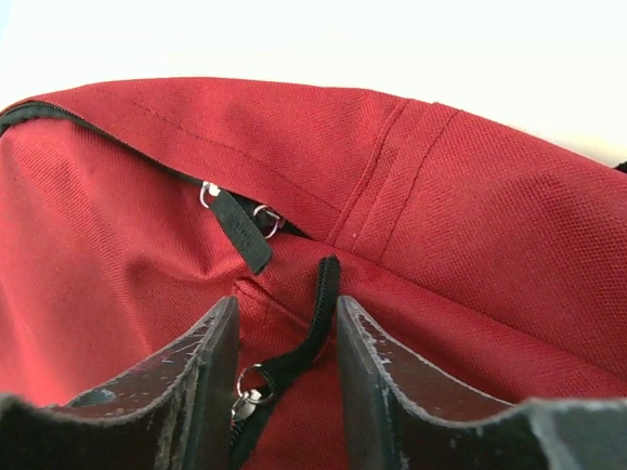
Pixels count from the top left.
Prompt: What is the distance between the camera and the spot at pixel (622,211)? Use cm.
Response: about 12.4 centimetres

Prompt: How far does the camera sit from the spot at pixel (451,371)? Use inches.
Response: about 5.6 inches

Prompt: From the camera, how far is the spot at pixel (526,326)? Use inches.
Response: about 5.5 inches

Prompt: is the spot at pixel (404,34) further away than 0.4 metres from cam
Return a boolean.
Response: false

